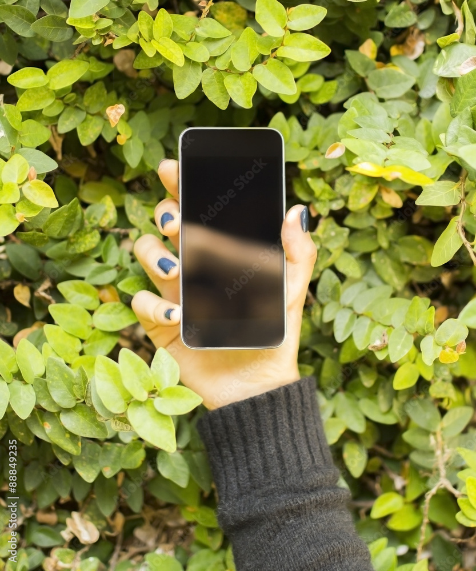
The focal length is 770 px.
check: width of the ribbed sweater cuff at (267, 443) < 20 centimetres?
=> Yes
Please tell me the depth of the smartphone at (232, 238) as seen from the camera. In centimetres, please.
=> Somewhere near 49.1 centimetres.
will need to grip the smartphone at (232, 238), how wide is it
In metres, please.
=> It measures about 0.063 metres.
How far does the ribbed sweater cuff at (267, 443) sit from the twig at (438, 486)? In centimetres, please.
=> Looks like 12.1 centimetres.
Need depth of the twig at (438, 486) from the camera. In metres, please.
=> Close to 0.511 metres.
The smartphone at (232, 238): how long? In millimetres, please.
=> My estimate is 141 millimetres.
